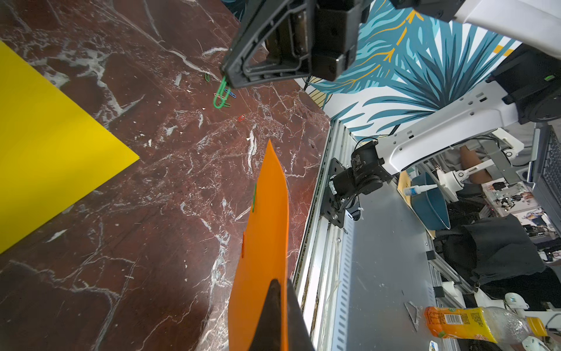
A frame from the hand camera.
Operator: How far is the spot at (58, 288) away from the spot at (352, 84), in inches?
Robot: It comes to 29.5 in.
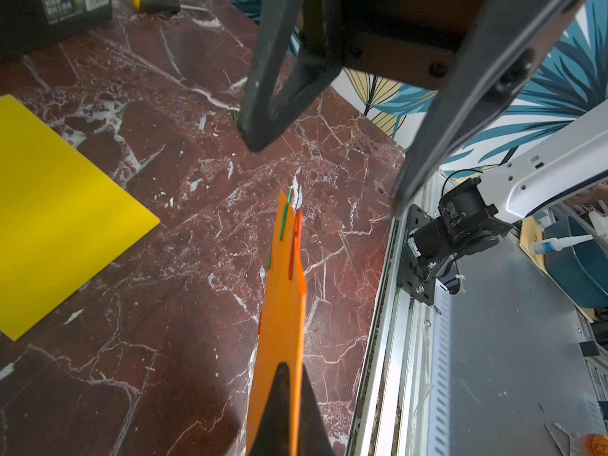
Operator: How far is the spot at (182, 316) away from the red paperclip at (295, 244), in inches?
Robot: It comes to 8.5 in.
